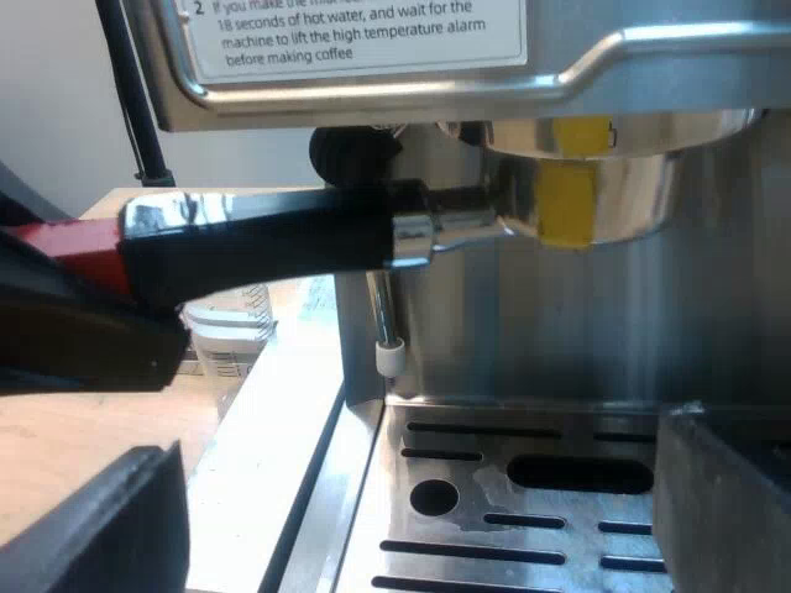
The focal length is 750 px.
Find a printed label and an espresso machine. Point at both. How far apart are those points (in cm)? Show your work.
Printed label: at (359, 31), depth ≈ 15.2 cm
Espresso machine: at (408, 99), depth ≈ 15.8 cm
Offset in the image plane ≈ 1.6 cm
Depth offset = 15.8 − 15.2 = 0.6 cm
Total distance = √(offset in the image plane² + depth offset²) = √(1.6² + 0.6²) = 1.7 cm
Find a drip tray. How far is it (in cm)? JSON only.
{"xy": [518, 496], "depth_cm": 29.3}
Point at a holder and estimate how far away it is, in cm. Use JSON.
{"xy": [595, 187], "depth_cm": 20.3}
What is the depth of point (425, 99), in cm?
15.7
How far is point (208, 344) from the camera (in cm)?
40.4
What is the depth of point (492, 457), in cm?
31.2
